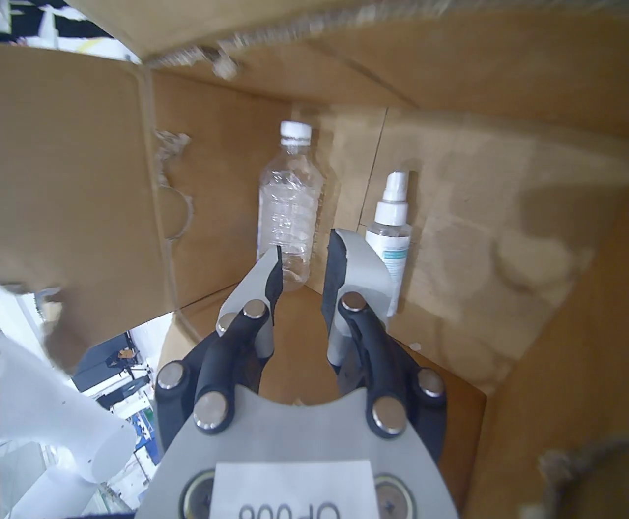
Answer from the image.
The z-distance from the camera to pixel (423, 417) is 2.4 inches.
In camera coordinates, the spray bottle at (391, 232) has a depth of 7.9 inches.
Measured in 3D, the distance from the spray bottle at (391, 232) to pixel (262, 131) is 6.8 inches.
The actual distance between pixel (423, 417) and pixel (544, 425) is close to 4.8 inches.
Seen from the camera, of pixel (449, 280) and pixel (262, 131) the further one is pixel (262, 131).
